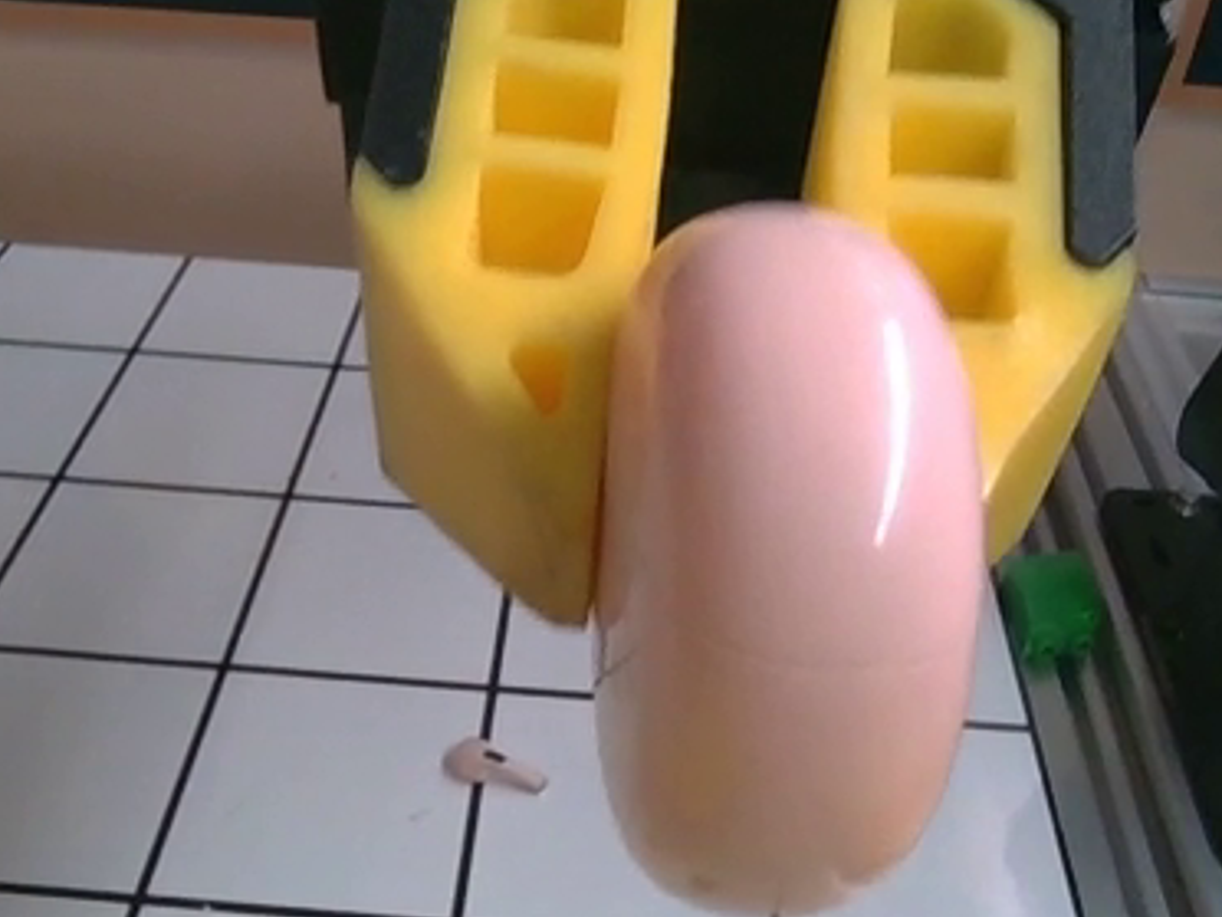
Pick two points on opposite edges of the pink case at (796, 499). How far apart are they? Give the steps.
Actual size ≈ 4.8 cm
Edges: (771, 916), (815, 210)
Apparent size = √((815 - 771)² + (916 - 210)²) = 707 px
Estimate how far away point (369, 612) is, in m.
0.506
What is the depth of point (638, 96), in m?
0.112
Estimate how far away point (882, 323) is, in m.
0.079
